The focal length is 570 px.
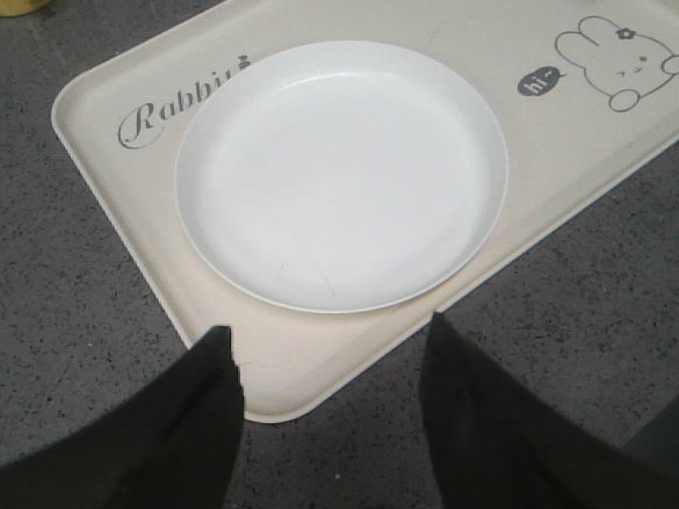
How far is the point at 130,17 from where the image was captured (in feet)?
1.348

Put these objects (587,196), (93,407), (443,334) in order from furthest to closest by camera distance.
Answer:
(587,196) → (93,407) → (443,334)

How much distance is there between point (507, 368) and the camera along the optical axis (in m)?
0.273

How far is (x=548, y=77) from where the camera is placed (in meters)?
0.353

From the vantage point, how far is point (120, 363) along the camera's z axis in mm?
288

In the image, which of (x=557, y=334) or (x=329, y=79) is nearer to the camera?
(x=557, y=334)

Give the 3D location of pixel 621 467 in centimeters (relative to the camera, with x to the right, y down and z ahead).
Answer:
(3.4, 2.6, 7.1)

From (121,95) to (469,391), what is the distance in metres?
0.347

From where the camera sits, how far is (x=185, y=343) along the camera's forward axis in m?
0.281

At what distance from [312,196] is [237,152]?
58 millimetres

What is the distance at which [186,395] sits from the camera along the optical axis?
88 mm

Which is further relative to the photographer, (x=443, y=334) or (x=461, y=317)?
(x=461, y=317)

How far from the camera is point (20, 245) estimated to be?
325 mm

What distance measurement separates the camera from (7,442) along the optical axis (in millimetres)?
273

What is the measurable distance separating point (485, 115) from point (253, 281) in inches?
6.48

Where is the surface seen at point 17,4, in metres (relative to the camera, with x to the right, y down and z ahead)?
(-0.234, -0.183, 0.411)

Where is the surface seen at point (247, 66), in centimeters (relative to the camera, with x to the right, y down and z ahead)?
(-6.1, -12.6, 37.7)

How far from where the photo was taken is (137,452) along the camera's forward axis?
0.237 feet

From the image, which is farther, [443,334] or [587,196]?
[587,196]

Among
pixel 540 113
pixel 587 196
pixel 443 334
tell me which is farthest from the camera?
pixel 540 113

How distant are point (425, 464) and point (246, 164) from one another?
0.631 ft

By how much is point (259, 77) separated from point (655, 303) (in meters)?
0.255

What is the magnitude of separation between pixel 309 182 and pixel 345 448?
0.483 feet
